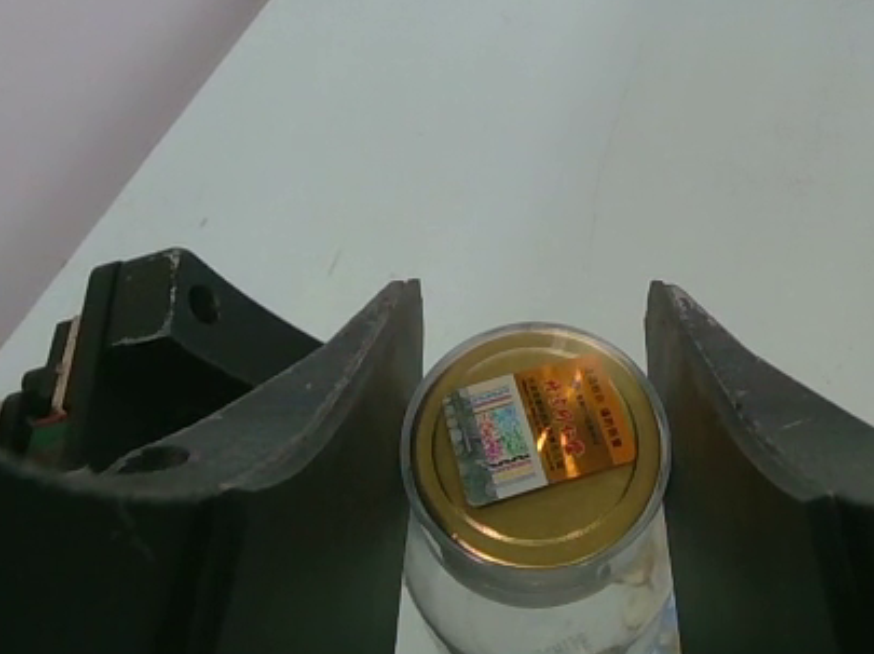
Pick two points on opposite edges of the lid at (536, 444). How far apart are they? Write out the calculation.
Physical size ~ 3.6 cm
Edges: (530, 566), (543, 324)
Apparent size = sqrt((543 - 530)**2 + (566 - 324)**2) = 242 px
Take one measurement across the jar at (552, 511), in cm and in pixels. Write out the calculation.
Physical size ~ 3.5 cm
Edges: (410, 516), (660, 509)
Apparent size = sqrt((660 - 410)**2 + (516 - 509)**2) = 250 px
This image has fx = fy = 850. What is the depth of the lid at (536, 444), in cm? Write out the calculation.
Depth = focal length * physical size / apparent size = 850 * 3.6 / 242 = 12.6 cm
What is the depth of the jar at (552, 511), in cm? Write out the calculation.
Depth = focal length * physical size / apparent size = 850 * 3.5 / 250 = 11.9 cm
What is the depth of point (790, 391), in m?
0.095
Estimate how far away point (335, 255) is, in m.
0.688
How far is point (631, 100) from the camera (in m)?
0.739
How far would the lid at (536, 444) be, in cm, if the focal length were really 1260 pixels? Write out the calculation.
Depth = focal length * physical size / apparent size = 1260 * 3.6 / 242 = 18.7 cm
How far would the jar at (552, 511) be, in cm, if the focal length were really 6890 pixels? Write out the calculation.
Depth = focal length * physical size / apparent size = 6890 * 3.5 / 250 = 96.5 cm
